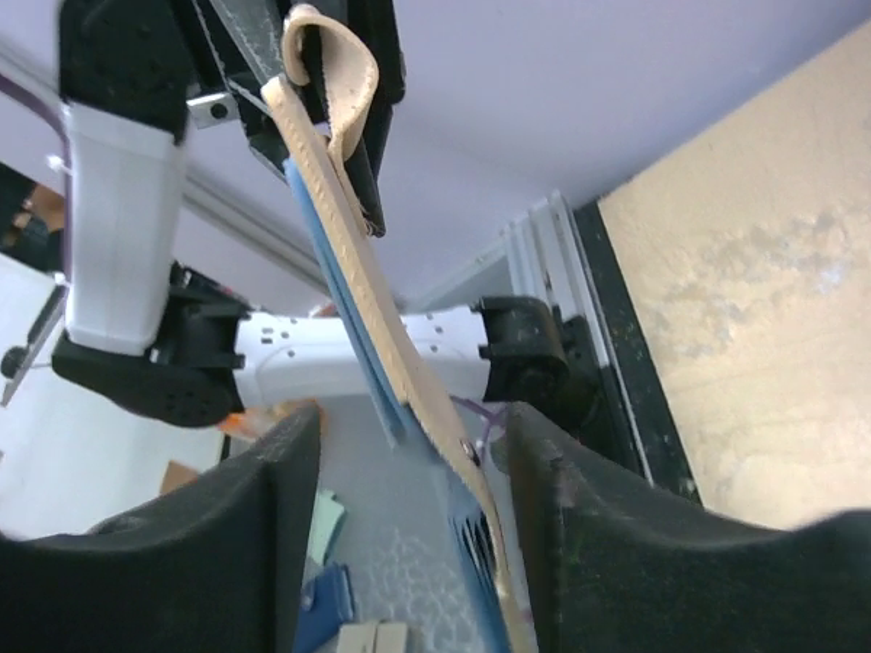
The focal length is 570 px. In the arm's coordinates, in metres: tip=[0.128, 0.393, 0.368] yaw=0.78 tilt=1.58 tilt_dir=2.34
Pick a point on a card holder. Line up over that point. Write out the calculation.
Card holder: at (378, 322)
Going straight down, the gripper lands at: (818, 640)
Offset right in the image ≈ 0.026 m (as if seen from straight overhead; perspective puts the point's pixel left of the landing spot)
Offset up in the image ≈ -0.009 m (as if seen from straight overhead; perspective puts the point's pixel above the landing spot)
Image right, in the arm's axes = (cos(yaw), sin(yaw)) = (cos(0.78), sin(0.78)) = (0.711, 0.703)
Image up, in the arm's axes = (-sin(yaw), cos(yaw)) = (-0.703, 0.711)
Move = offset right × image right + offset up × image up = 0.026 × (0.711, 0.703) + (-0.009) × (-0.703, 0.711) = (0.025, 0.012) m
Goal = tip + move = (0.128, 0.393) + (0.025, 0.012) = (0.153, 0.405) m
Length of the move = √(0.025² + 0.012²) = 0.028 m
Lined up already (within 0.02 m)? 0.028 ≥ 0.02, so no
